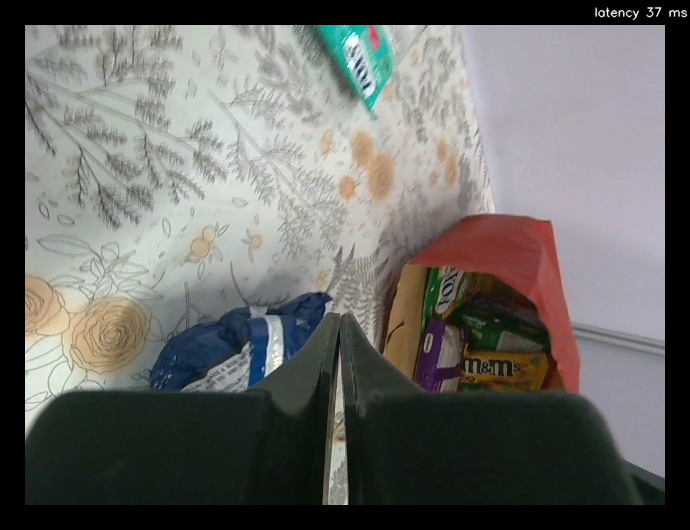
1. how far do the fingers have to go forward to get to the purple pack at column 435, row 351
Around 5.9 inches.
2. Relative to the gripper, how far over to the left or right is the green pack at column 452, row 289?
5.6 inches to the right.
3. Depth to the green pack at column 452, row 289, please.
Around 20.0 inches.
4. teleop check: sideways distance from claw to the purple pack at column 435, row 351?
4.5 inches to the right.
